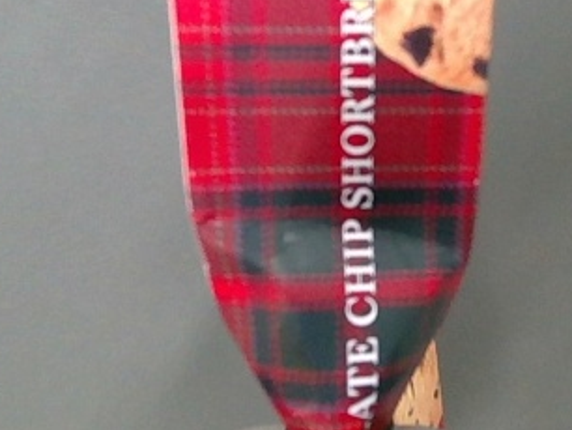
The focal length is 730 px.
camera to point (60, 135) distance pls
Roughly 302 mm from the viewpoint.
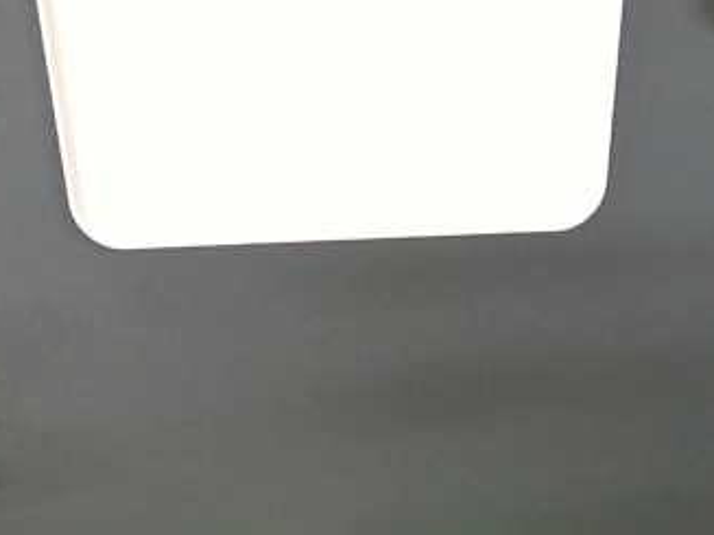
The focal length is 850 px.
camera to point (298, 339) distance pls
Roughly 646 mm from the viewpoint.
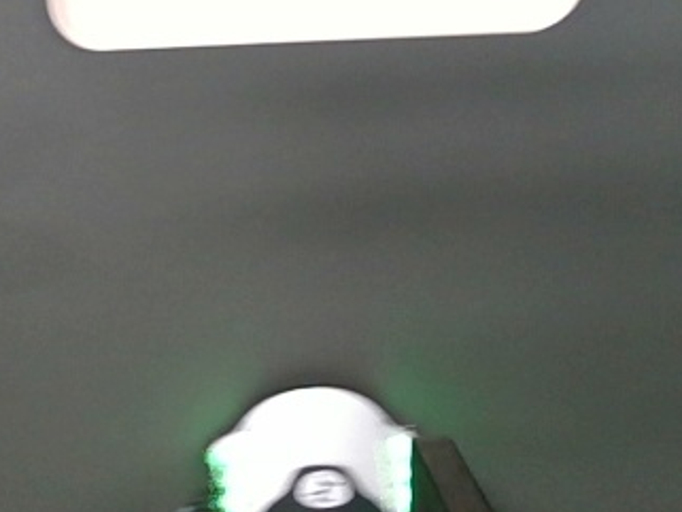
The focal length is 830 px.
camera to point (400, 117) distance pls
Roughly 637 mm from the viewpoint.
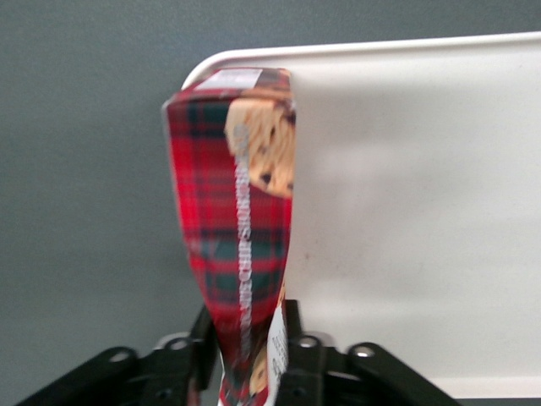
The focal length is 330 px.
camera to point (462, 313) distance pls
Roughly 246 mm from the viewpoint.
